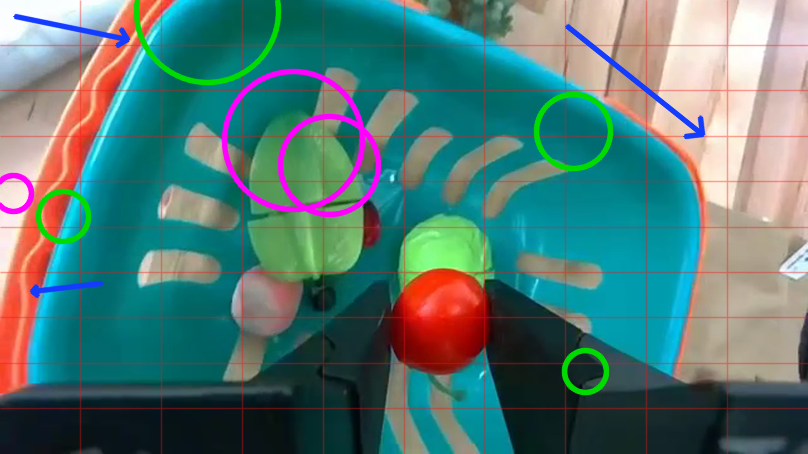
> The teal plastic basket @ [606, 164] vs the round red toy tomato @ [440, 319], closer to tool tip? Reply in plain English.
If you compare the teal plastic basket @ [606, 164] and the round red toy tomato @ [440, 319], the one nearest the gripper jaws is the round red toy tomato.
